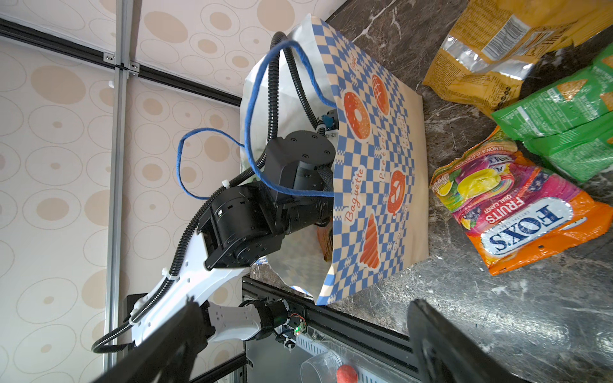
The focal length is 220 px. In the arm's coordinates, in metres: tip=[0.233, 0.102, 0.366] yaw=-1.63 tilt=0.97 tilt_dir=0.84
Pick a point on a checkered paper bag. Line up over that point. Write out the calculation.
Checkered paper bag: at (380, 225)
Going straight down, the gripper lands at: (474, 237)
Error right in the picture ≈ -0.055 m
Error up in the picture ≈ 0.023 m
Picture right, in the arm's axes = (cos(yaw), sin(yaw)) = (cos(-1.63), sin(-1.63)) = (-0.059, -0.998)
Picture up, in the arm's axes = (-sin(yaw), cos(yaw)) = (0.998, -0.059)
Move = error right × picture right + error up × picture up = -0.055 × (-0.059, -0.998) + 0.023 × (0.998, -0.059) = (0.026, 0.054) m
Target = tip + move = (0.233, 0.102) + (0.026, 0.054) = (0.259, 0.156) m
Distance to move = √(0.026² + 0.054²) = 0.060 m
Lined up before moving (within 0.02 m)? 0.060 ≥ 0.02, so no
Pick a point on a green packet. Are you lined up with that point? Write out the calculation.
Green packet: at (543, 115)
Going straight down, the gripper lands at: (474, 237)
Error right in the picture ≈ 0.076 m
Error up in the picture ≈ 0.138 m
Picture right, in the arm's axes = (cos(yaw), sin(yaw)) = (cos(-1.63), sin(-1.63)) = (-0.059, -0.998)
Picture up, in the arm's axes = (-sin(yaw), cos(yaw)) = (0.998, -0.059)
Move = error right × picture right + error up × picture up = 0.076 × (-0.059, -0.998) + 0.138 × (0.998, -0.059) = (0.133, -0.084) m
Target = tip + move = (0.233, 0.102) + (0.133, -0.084) = (0.366, 0.018) m
Distance to move = √(0.133² + (-0.084)²) = 0.157 m
Lined up (within 0.02 m)? 0.157 ≥ 0.02, so no
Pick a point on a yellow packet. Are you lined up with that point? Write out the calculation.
Yellow packet: at (503, 33)
Going straight down, the gripper lands at: (474, 237)
Error right in the picture ≈ 0.047 m
Error up in the picture ≈ 0.249 m
Picture right, in the arm's axes = (cos(yaw), sin(yaw)) = (cos(-1.63), sin(-1.63)) = (-0.059, -0.998)
Picture up, in the arm's axes = (-sin(yaw), cos(yaw)) = (0.998, -0.059)
Move = error right × picture right + error up × picture up = 0.047 × (-0.059, -0.998) + 0.249 × (0.998, -0.059) = (0.246, -0.062) m
Target = tip + move = (0.233, 0.102) + (0.246, -0.062) = (0.479, 0.040) m
Distance to move = √(0.246² + (-0.062)²) = 0.254 m
Lined up (within 0.02 m)? 0.254 ≥ 0.02, so no
